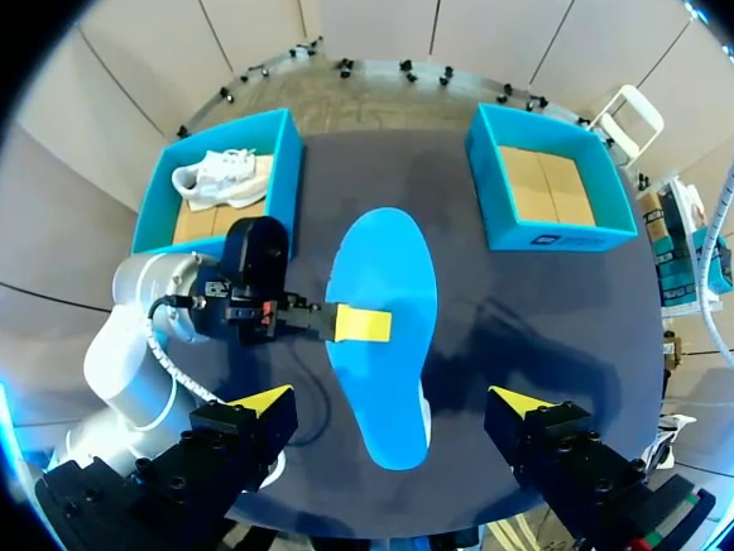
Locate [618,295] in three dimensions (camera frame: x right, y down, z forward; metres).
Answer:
(0.659, 0.037, 0.467)

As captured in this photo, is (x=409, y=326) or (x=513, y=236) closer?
(x=409, y=326)

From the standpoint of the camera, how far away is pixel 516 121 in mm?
478

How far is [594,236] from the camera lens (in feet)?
1.332

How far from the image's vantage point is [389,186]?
1.847ft

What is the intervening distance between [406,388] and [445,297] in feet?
1.083

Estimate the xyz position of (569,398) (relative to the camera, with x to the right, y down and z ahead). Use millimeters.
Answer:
(451, 272, 423)

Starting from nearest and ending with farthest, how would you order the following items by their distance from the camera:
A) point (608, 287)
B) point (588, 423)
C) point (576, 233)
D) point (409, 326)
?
point (588, 423) < point (409, 326) < point (576, 233) < point (608, 287)

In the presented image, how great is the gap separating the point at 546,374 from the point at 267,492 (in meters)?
0.676

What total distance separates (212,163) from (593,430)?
3.629 feet

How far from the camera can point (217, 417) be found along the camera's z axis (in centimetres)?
6.3

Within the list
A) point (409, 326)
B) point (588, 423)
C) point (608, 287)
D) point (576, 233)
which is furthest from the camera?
point (608, 287)

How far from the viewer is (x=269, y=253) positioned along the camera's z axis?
0.223 metres

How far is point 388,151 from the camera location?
0.587 metres

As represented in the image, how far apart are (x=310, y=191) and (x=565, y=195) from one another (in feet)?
2.108

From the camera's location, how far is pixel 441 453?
0.425m

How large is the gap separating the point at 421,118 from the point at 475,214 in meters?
1.398

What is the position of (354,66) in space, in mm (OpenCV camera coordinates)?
(-158, -1799, 1767)

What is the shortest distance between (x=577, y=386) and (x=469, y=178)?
0.553 m

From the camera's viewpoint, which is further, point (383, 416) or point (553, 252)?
point (553, 252)

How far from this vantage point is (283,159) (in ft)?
1.533

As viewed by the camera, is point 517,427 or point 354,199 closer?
point 517,427

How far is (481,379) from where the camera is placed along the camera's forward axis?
45.5 centimetres
